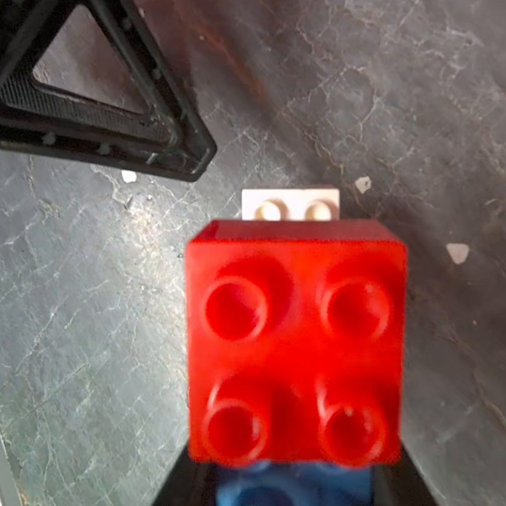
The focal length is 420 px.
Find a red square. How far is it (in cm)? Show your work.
Location: (296, 292)
Edges: (187, 343), (402, 342)
Apparent size = sqrt((402 - 187)^2 + (343 - 342)^2) = 215 px
Physical size ≈ 3.1 cm
Distance from the camera = focal length * physical size / apparent size = 420 * 3.1 / 215 = 6.1 cm
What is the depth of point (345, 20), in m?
0.202
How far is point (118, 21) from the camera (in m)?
0.115
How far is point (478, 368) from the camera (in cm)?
17.5
